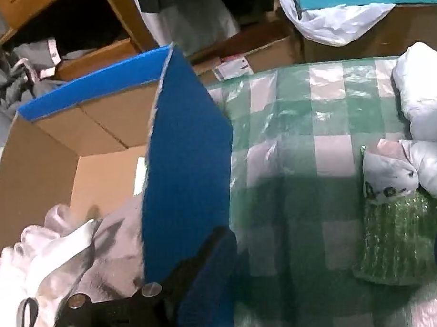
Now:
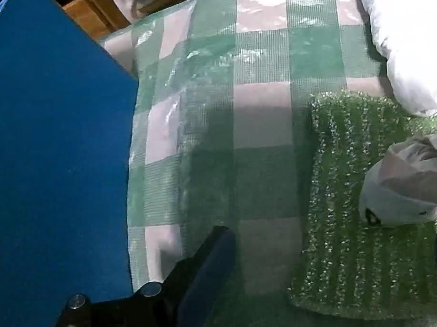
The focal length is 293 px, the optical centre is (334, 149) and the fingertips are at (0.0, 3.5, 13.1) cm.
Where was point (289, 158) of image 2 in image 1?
[352, 182]
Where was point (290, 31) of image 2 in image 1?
[348, 100]
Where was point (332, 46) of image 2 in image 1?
[375, 111]
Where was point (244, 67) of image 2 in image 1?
[319, 124]
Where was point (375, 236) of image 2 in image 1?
[405, 230]
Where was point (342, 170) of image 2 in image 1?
[386, 190]
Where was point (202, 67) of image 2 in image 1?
[291, 123]
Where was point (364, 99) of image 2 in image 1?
[397, 147]
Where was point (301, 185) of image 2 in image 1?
[361, 199]
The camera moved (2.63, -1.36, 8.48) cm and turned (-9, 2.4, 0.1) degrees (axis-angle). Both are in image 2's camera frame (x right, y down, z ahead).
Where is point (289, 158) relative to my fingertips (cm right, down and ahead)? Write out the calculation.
In image 1: (352, 182)
Lens distortion: small
Without the rotation = (352, 182) rotated by (9, -2.4, -0.1) degrees = (340, 136)
Parallax in x = 340 − 289 = 51 px
Pixels from centre = 340 − 334 = 6 px
Depth = (focal length × move right − pixels from centre × move ahead) / parallax = (293 × 2.63 − 6 × 8.48) / 51 = (770.59 − 50.88) / 51 = 719.71 / 51 = 14.1 cm
Right of the camera = (x − centre x) × depth / focal length = (289 − 334) × 14.1 / 293 = -2.2 cm
Down from the camera = (y − centre y) × depth / focal length = (158 − 149) × 14.1 / 293 = 0.4 cm
From the fingertips = (right, down, depth) − fingertips = (-2.2, 0.4, 14.1) − (0.0, 3.5, 13.1) = (-2.2, -3.1, 1.0) cm
If I closed now, would that point be between the fingertips? no
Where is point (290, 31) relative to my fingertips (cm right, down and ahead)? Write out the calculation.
In image 1: (348, 100)
Lens distortion: small
Without the rotation = (348, 100) rotated by (9, -2.4, -0.1) degrees = (336, 51)
Parallax in x = 336 − 290 = 46 px
Pixels from centre = 336 − 334 = 2 px
Depth = (focal length × move right − pixels from centre × move ahead) / parallax = (293 × 2.63 − 2 × 8.48) / 46 = (770.59 − 16.96) / 46 = 753.63 / 46 = 16.4 cm
Right of the camera ≈ -2.6 cm
Down from the camera ≈ -7.1 cm
From the fingertips = (right, down, depth) − fingertips = (-2.6, -7.1, 16.4) − (0.0, 3.5, 13.1) = (-2.6, -10.6, 3.3) cm
If I closed now, would that point be between the fingertips? no
